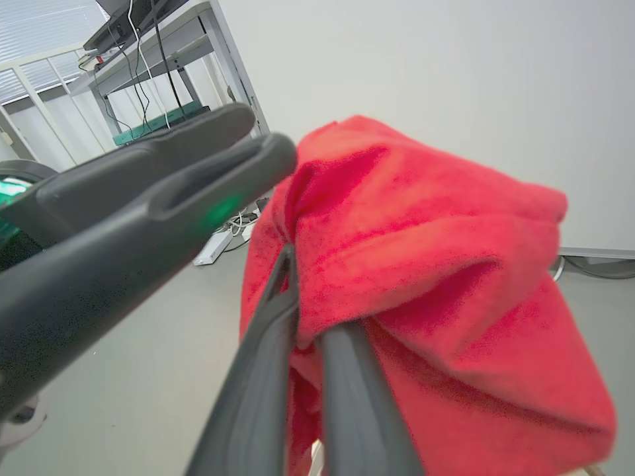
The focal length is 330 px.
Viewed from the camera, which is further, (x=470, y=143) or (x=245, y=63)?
(x=245, y=63)

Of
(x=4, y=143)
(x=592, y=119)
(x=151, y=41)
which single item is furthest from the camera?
(x=4, y=143)

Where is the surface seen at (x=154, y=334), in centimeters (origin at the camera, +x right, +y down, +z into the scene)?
(-53.0, 31.2, 103.4)

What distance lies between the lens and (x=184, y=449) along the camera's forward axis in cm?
64.6

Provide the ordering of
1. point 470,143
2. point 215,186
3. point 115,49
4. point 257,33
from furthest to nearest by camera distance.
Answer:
point 115,49 → point 257,33 → point 470,143 → point 215,186

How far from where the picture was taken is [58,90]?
85.47 inches

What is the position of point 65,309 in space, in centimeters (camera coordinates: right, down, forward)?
(-4.3, 1.2, 5.3)

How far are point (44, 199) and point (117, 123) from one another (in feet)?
6.087

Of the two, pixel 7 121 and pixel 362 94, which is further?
pixel 7 121

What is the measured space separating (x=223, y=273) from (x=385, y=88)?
84.2cm

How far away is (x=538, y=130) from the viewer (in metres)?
0.545

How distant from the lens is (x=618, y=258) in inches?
23.59

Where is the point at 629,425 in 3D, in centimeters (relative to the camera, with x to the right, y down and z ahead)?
(44.4, 26.7, 44.6)

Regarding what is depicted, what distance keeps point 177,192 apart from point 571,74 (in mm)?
630

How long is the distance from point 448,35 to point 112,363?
1.222 meters

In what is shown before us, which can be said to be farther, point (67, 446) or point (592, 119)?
point (67, 446)

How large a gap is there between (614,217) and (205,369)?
92.7cm

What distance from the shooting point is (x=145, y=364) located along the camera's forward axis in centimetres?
92.5

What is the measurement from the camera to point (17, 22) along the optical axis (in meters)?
2.031

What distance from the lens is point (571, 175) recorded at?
1.837 ft

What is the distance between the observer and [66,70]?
225.5 centimetres

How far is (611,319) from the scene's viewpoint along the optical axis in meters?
0.581

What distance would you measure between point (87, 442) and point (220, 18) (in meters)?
1.063
